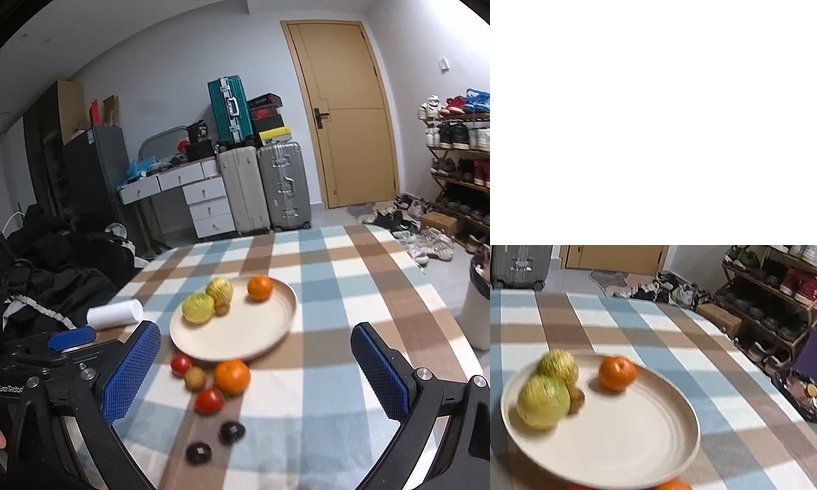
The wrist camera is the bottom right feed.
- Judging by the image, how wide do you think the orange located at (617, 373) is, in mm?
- ~48mm.
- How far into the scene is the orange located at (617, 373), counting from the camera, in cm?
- ~40cm.
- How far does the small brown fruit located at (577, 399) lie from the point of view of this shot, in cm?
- ~36cm.
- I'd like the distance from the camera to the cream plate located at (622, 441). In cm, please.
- ~35cm.
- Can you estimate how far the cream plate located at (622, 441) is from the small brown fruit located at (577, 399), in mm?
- ~71mm.
